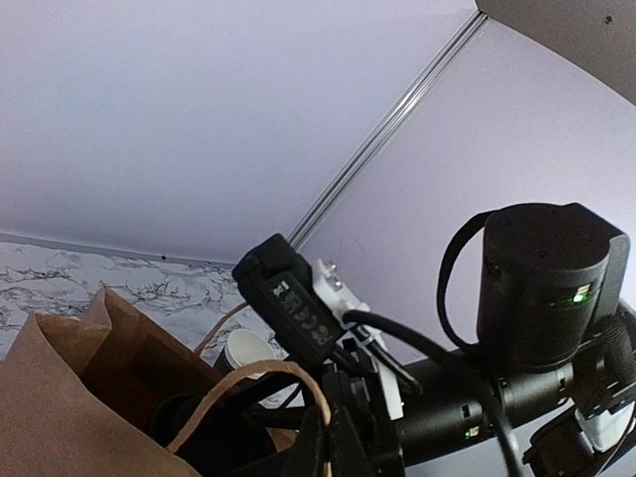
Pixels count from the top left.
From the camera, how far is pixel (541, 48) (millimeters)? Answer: ~600 millimeters
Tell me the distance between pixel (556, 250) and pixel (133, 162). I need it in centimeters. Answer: ~61.5 centimeters
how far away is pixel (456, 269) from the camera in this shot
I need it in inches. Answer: ~27.2 inches
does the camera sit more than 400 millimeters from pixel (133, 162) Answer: Yes
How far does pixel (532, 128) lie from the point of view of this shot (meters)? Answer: ~0.615 meters
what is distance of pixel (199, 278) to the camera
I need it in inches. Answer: ~28.5 inches
